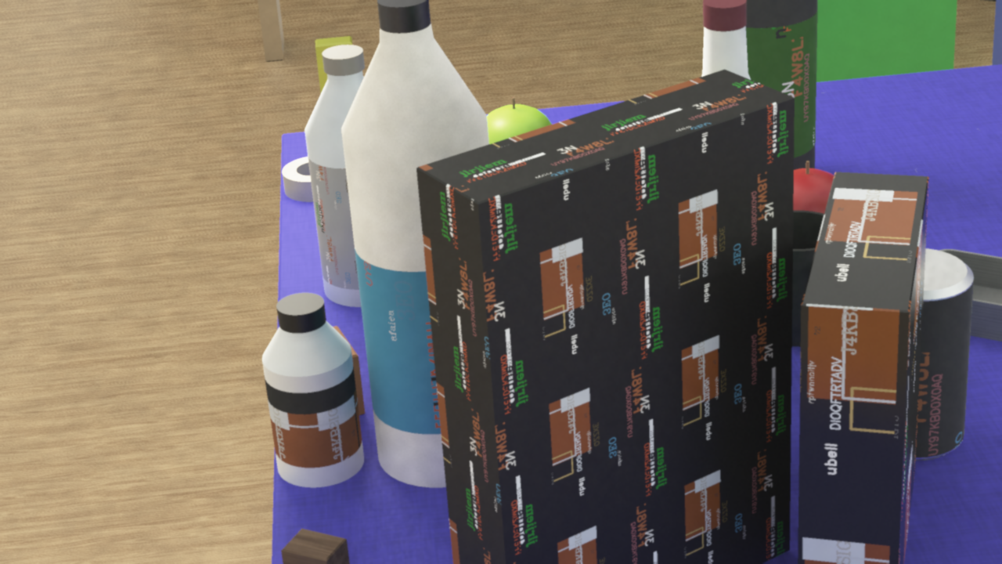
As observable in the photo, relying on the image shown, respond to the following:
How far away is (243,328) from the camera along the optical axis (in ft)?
10.972

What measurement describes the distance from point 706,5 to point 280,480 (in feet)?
1.427

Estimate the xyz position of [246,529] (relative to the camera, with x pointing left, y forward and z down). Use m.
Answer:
(0.387, 2.768, 0.377)

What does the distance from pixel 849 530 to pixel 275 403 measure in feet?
1.239

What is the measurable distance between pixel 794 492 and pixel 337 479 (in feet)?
0.955

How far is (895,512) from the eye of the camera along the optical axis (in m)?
0.967

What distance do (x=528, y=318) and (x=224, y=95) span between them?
361.0 centimetres

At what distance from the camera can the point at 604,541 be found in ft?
3.237

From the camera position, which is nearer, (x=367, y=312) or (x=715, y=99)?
(x=715, y=99)

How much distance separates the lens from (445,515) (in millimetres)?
1135

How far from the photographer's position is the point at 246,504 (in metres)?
2.830

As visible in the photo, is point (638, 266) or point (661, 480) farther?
point (661, 480)

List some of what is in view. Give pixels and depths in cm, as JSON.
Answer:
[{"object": "box", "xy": [862, 370], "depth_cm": 93.3}]

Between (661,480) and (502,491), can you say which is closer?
(502,491)

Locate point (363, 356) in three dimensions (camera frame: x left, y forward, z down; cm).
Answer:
(10.0, 132.3, 5.4)

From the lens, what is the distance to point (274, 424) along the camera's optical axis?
3.830 ft

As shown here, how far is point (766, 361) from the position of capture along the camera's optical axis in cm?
100.8

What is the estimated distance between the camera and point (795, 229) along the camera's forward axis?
132.1 centimetres
